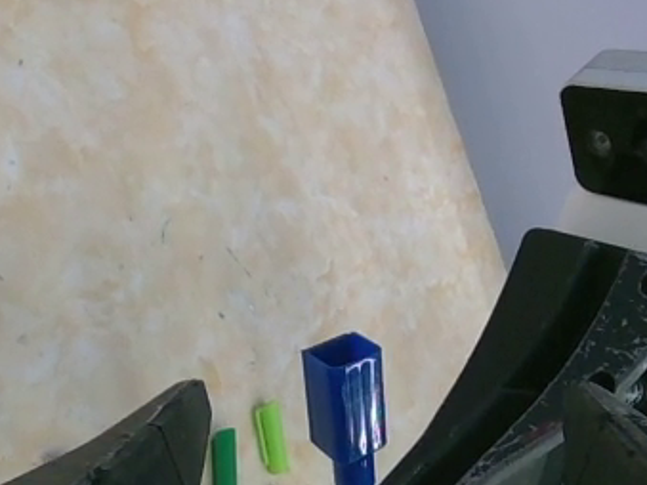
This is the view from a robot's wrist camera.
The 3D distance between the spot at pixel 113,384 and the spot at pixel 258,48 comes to 27.1 cm.
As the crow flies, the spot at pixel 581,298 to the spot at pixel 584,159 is 4.8 cm.
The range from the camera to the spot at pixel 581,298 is 21.4 cm.
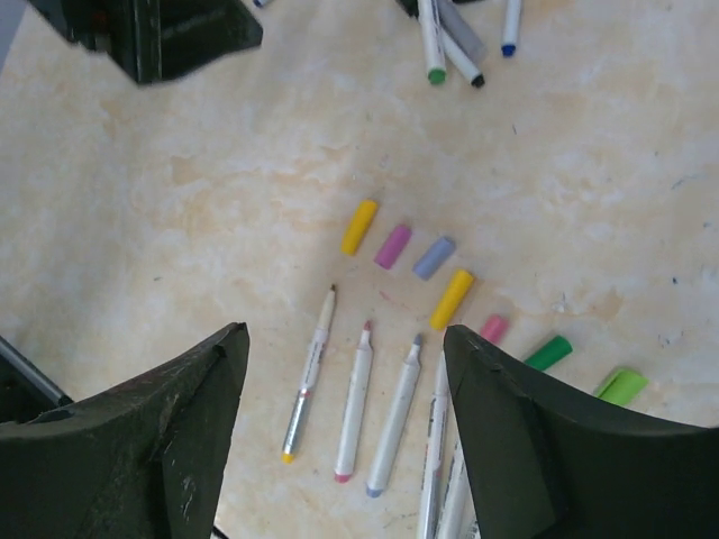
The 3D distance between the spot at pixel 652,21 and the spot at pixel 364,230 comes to 22.0 cm.
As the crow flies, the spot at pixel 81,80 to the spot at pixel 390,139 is 36.0 cm.
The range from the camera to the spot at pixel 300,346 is 33.1 cm.
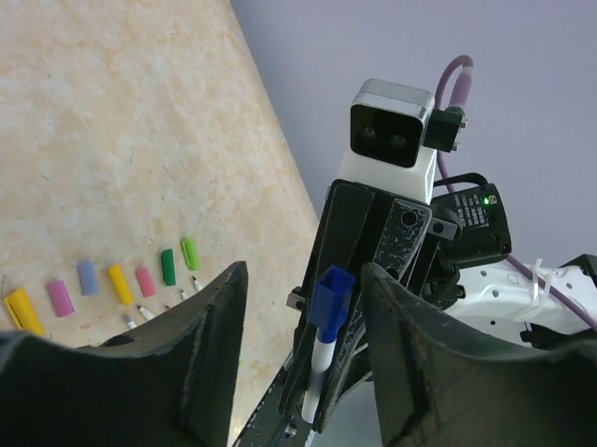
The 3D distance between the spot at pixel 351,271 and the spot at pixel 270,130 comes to 59.5 cm.
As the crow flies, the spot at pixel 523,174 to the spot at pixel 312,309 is 71.4 cm.
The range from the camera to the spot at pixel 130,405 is 5.5 cm.
